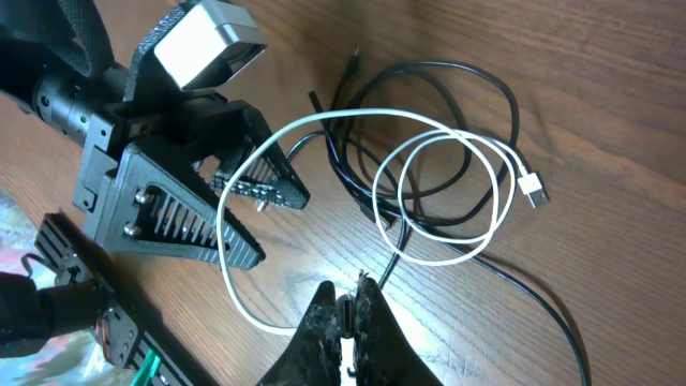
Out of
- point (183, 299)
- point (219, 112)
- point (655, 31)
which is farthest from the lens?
point (183, 299)

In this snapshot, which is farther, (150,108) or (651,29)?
(651,29)

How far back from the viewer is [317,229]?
0.358 metres

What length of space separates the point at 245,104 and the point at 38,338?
39.4 centimetres

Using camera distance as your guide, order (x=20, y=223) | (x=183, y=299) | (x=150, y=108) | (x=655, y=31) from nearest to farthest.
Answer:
(x=150, y=108) → (x=655, y=31) → (x=183, y=299) → (x=20, y=223)

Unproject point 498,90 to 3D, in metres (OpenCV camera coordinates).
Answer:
(0.133, -0.084, 0.289)

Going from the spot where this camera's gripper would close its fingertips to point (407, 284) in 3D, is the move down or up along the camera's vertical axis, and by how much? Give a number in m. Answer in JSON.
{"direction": "down", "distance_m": 0.049}

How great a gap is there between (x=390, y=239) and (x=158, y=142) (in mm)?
217

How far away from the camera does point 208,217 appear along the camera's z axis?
0.553ft

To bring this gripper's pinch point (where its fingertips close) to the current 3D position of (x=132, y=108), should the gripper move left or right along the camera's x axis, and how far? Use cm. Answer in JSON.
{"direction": "left", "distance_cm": 10.7}

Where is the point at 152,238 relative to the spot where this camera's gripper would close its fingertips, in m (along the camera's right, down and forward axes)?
(-0.097, -0.010, 0.085)

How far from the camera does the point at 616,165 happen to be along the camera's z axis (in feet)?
0.824

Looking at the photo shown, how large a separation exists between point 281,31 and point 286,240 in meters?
0.236

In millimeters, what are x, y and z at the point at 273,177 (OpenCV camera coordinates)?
(-47, -10, 247)

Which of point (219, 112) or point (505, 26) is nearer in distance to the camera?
point (219, 112)

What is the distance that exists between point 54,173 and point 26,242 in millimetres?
458

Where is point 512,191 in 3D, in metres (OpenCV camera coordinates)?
(0.139, 0.000, 0.278)

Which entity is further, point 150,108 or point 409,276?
point 409,276

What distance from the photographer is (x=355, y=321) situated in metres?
0.072

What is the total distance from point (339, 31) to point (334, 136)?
0.111 m

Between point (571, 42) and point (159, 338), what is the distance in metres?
0.538

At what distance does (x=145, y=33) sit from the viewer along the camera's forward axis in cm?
50.5

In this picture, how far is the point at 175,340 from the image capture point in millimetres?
442

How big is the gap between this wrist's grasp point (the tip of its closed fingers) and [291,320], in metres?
0.294

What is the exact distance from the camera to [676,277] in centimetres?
23.3

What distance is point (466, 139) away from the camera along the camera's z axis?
0.295m

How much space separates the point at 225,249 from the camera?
0.176m
